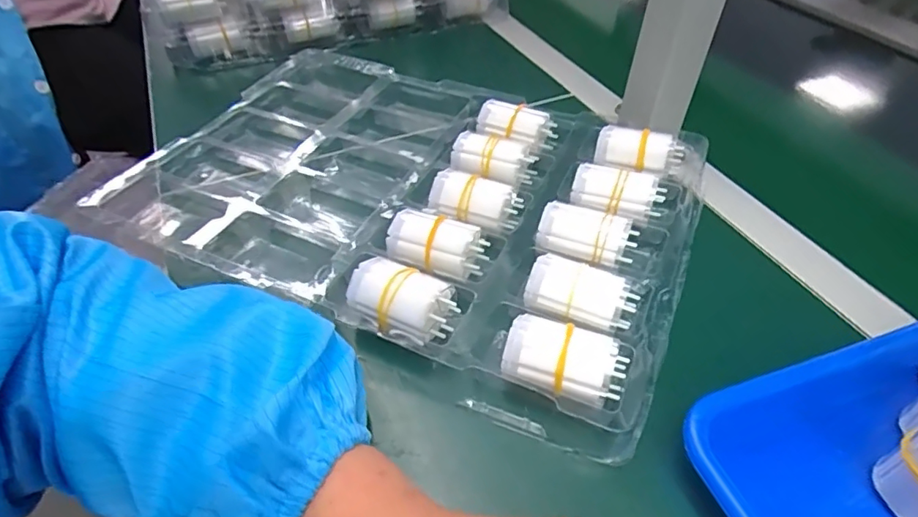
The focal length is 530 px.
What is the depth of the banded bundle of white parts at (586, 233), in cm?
35.8
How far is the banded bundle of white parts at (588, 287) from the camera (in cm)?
32.5
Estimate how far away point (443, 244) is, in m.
0.339
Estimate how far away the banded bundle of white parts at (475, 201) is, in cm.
38.5
